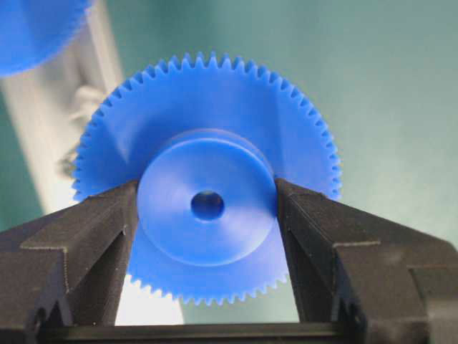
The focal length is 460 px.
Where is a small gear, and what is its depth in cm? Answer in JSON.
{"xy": [213, 200], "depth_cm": 16.0}
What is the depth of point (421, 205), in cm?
31.0
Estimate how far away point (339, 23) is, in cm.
27.0
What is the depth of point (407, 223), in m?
0.315
